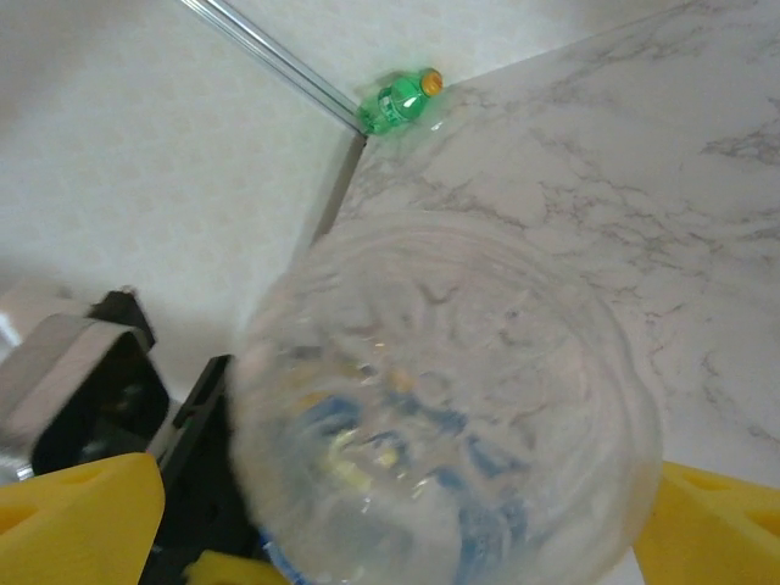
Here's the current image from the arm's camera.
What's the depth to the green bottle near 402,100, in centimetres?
71 centimetres
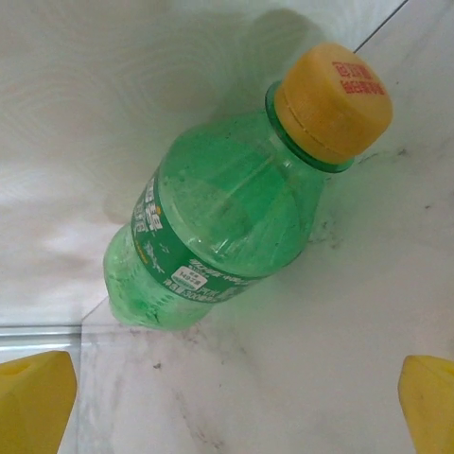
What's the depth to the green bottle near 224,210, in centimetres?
11 centimetres
